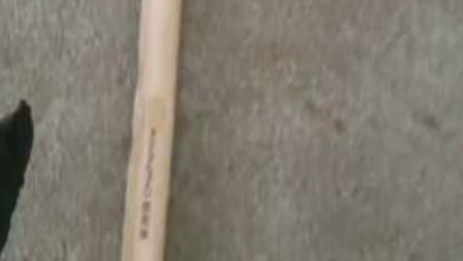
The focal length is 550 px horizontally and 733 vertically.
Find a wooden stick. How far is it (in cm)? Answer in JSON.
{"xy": [154, 174], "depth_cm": 23.4}
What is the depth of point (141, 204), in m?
0.233
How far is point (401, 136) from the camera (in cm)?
24.9
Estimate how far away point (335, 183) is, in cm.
24.7
